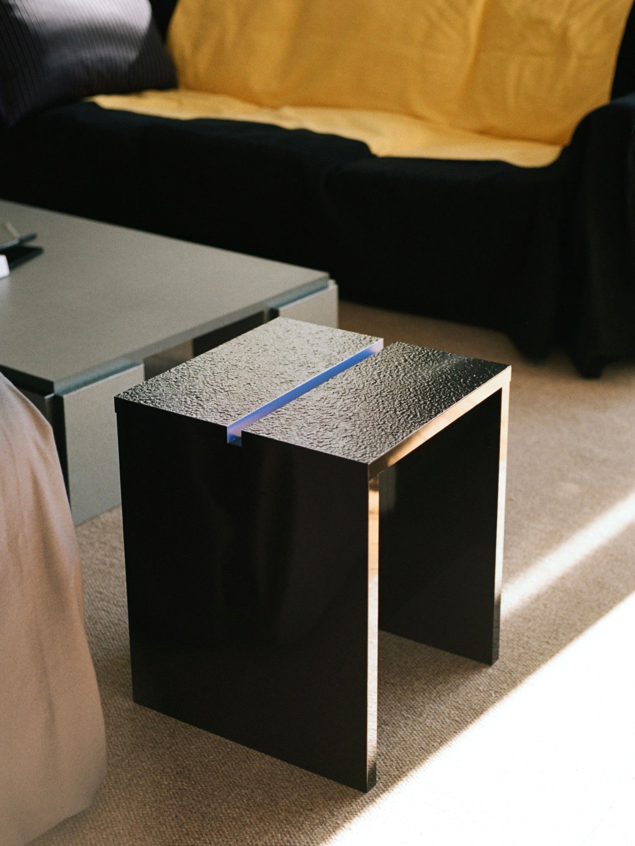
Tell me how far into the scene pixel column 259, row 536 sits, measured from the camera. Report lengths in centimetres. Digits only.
185.5
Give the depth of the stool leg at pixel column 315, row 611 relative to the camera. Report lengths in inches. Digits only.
72.5
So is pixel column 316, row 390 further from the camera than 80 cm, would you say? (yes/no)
yes
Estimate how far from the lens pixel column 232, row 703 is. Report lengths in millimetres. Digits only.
1957
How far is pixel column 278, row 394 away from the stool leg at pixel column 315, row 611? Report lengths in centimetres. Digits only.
27.2
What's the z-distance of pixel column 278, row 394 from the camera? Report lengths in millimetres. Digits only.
1910
